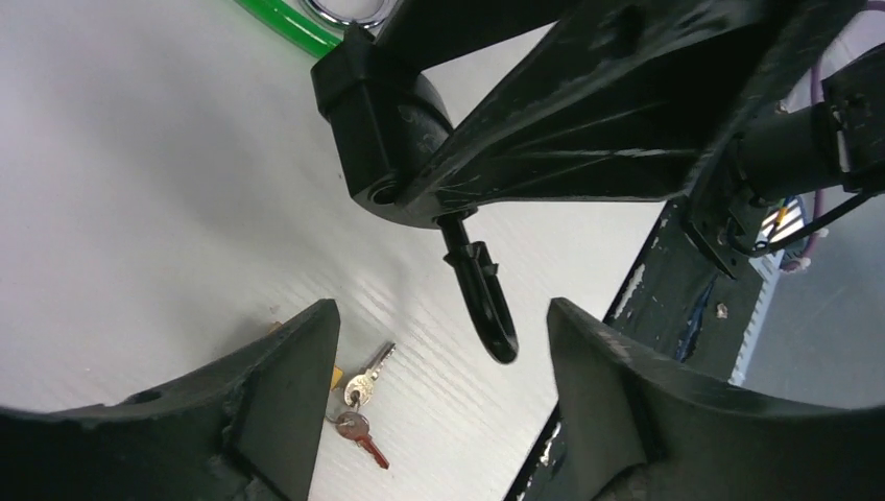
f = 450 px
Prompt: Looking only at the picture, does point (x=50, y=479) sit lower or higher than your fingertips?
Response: lower

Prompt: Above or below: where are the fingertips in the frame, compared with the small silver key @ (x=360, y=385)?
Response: above

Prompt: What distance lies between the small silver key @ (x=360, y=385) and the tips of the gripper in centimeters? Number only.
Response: 8.0

